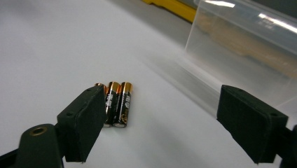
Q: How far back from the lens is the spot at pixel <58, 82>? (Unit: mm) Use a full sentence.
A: The spot at pixel <58, 82> appears at a camera distance of 183 millimetres.
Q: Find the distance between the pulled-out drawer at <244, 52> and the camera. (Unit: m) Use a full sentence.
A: In camera coordinates, the pulled-out drawer at <244, 52> has a depth of 0.217 metres.
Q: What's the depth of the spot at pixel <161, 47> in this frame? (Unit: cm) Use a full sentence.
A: From the viewpoint of this photo, the spot at pixel <161, 47> is 22.7 centimetres away.
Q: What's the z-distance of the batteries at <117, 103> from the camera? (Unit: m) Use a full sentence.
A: From the lens, the batteries at <117, 103> is about 0.161 metres away.
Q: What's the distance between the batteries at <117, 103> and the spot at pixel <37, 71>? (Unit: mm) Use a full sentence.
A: A string stretched from the batteries at <117, 103> to the spot at pixel <37, 71> would measure 116 millimetres.
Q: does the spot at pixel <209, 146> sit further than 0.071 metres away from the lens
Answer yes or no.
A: Yes.
